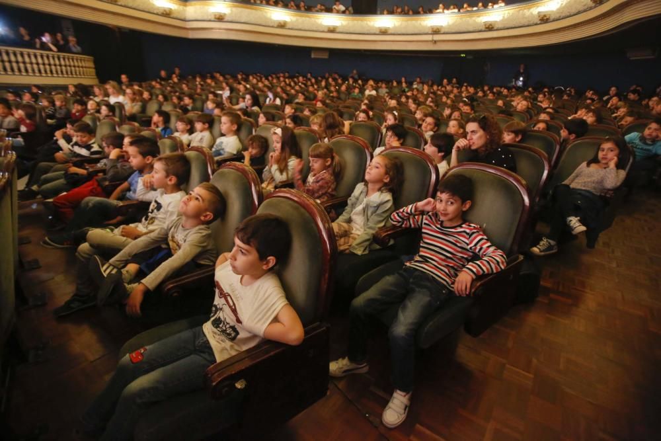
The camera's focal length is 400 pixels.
- viewer distance to the white sneaker near (346, 367): 1.7 meters.
- viewer distance to the boy's blue jeans near (405, 322): 1.5 meters.
- viewer distance to the black sneaker near (106, 281): 1.4 meters.
- viewer distance to the boy in white t-shirt near (127, 233): 1.9 meters.
- viewer distance to point (119, 182): 2.7 meters.
- viewer distance to point (498, 214): 1.6 meters.
